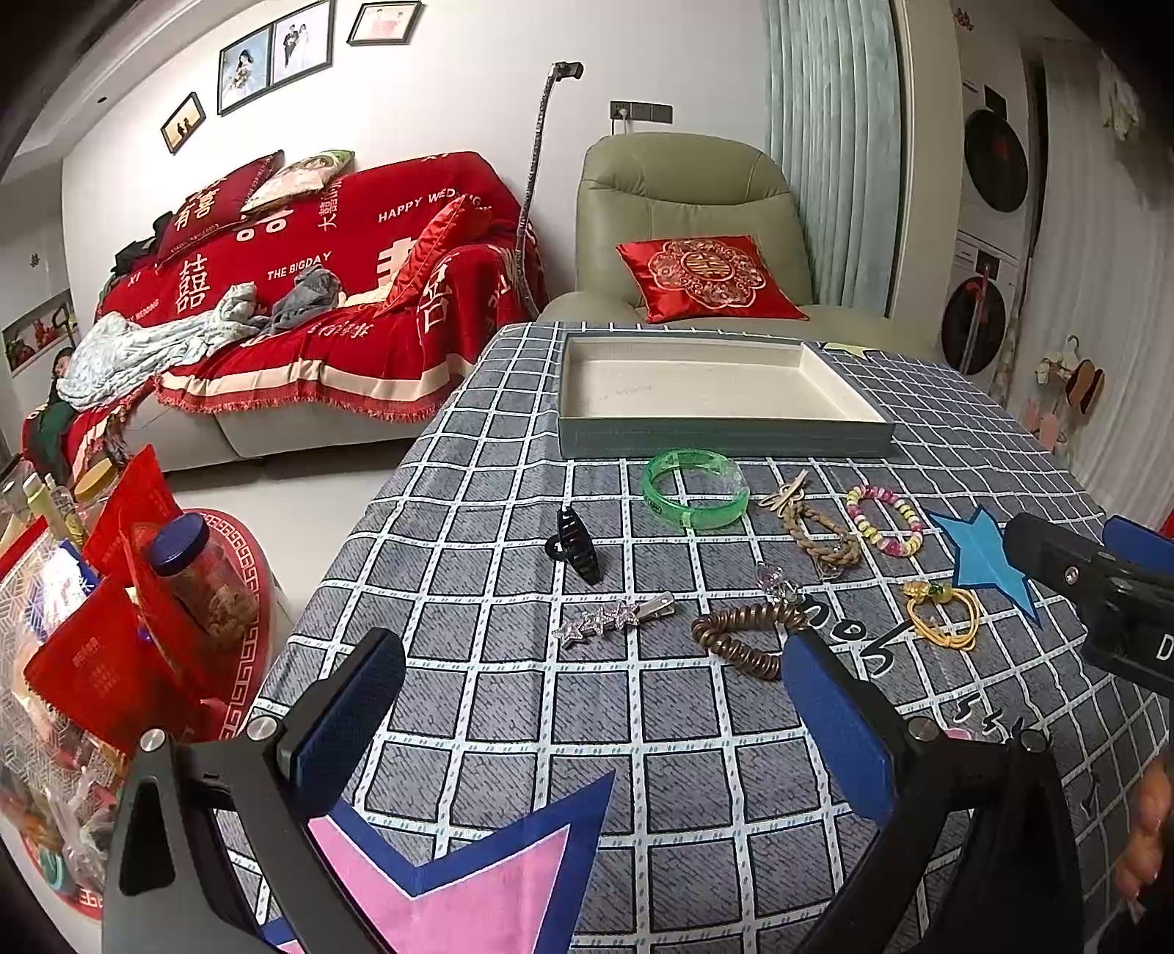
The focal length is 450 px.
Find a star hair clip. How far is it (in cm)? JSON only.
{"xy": [625, 614], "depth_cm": 22.9}
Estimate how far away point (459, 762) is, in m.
0.167
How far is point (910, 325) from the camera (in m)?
1.169
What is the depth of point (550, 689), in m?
0.198
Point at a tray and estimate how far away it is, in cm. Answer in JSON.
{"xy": [633, 392], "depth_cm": 43.5}
